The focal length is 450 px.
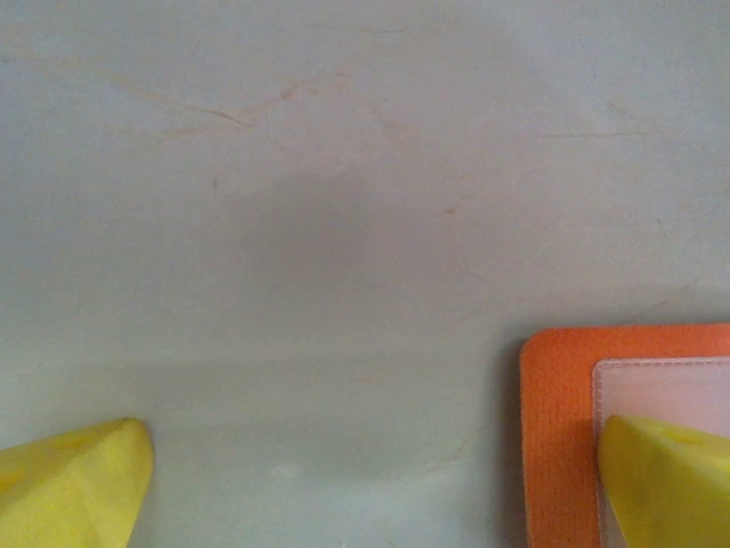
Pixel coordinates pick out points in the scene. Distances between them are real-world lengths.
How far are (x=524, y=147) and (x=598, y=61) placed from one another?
2.6 centimetres

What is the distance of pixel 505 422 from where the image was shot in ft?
0.352

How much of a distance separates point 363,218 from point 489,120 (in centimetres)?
3.6

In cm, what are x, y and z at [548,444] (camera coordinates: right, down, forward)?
(4.1, 3.8, 9.9)

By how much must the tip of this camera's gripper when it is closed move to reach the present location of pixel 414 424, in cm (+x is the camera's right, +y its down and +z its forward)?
(1.0, 0.0, 1.1)

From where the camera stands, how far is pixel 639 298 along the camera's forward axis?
109 millimetres

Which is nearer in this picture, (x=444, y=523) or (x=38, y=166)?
(x=38, y=166)

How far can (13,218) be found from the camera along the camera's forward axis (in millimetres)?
87

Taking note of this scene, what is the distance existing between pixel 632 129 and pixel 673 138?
0.011 meters

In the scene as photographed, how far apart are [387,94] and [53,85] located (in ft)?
0.216

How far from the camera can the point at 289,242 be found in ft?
0.313

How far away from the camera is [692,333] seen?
101 millimetres

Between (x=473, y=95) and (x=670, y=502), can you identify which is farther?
(x=473, y=95)

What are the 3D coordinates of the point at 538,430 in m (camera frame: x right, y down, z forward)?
(0.038, 0.035, 0.099)

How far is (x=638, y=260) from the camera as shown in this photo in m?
0.108

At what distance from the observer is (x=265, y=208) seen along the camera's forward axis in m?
0.094

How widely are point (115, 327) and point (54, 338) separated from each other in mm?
12

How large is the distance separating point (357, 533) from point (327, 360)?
0.141 ft

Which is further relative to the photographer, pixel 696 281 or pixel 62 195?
pixel 696 281

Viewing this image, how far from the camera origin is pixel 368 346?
101mm

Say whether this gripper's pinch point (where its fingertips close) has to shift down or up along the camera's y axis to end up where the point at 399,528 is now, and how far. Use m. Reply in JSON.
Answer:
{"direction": "down", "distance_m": 0.026}

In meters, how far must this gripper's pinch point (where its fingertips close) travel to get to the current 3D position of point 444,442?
0.022

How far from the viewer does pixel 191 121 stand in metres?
0.090

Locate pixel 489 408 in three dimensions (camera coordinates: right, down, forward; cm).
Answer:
(3.0, 3.2, 10.6)

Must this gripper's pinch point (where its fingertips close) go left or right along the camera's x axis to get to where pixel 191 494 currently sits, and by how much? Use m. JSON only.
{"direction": "left", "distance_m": 0.040}
